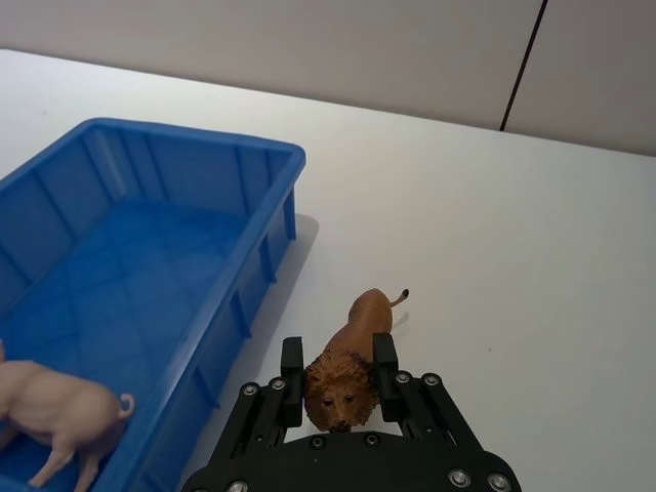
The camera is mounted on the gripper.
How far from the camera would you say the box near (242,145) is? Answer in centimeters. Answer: Around 28.6 cm.
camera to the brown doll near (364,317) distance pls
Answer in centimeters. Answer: Around 19.0 cm.
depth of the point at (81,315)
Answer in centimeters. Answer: Around 26.3 cm.
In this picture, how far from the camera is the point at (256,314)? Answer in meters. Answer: Around 0.267 m.
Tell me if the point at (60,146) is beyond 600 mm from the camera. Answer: No.
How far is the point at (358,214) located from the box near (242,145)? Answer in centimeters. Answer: Around 11.1 cm.
